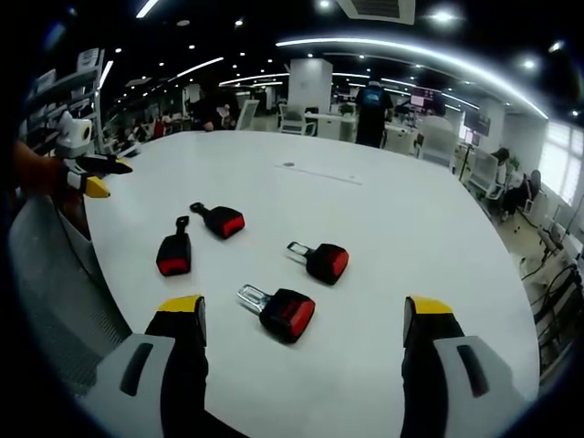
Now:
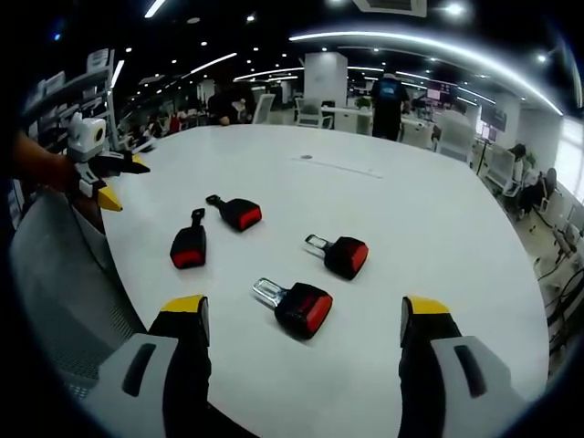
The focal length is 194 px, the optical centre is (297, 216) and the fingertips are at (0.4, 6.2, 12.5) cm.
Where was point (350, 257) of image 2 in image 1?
[332, 263]
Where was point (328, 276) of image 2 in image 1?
[311, 282]
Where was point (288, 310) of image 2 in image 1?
[273, 315]
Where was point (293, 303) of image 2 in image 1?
[277, 308]
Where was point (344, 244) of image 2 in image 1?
[325, 250]
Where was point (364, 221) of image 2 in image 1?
[345, 227]
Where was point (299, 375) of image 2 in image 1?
[286, 378]
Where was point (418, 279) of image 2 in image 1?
[400, 281]
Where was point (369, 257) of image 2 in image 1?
[349, 263]
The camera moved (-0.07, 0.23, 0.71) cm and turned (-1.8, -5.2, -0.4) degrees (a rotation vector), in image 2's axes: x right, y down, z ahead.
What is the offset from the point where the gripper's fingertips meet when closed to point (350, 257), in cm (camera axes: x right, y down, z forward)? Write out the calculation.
Match in image 1: (332, 263)
Lens distortion: small
Without the rotation = (332, 263) rotated by (1.8, 5.2, 0.4) degrees = (350, 258)
Disparity in y = 258 − 257 = 1 px, too small to triangulate
Estimated depth ≈ 23.1 cm
Right of the camera ≈ 6.6 cm
Down from the camera ≈ 5.2 cm
From the fingertips = (right, down, depth) − fingertips = (6.6, 5.2, 23.1) − (0.4, 6.2, 12.5) = (6.2, -1.0, 10.6) cm
Between the fingers? no
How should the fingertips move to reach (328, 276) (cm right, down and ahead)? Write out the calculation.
Match in image 1: (311, 282)
Lens distortion: small
Without the rotation = (311, 282) rotated by (1.8, 5.2, 0.4) degrees = (328, 276)
Disparity in x = 328 − 328 = 0 px, too small to triangulate
Estimated depth ≈ 24.4 cm
Right of the camera ≈ 4.1 cm
Down from the camera ≈ 8.0 cm
From the fingertips = (right, down, depth) − fingertips = (4.1, 8.0, 24.4) − (0.4, 6.2, 12.5) = (3.7, 1.8, 11.9) cm
Between the fingers? no
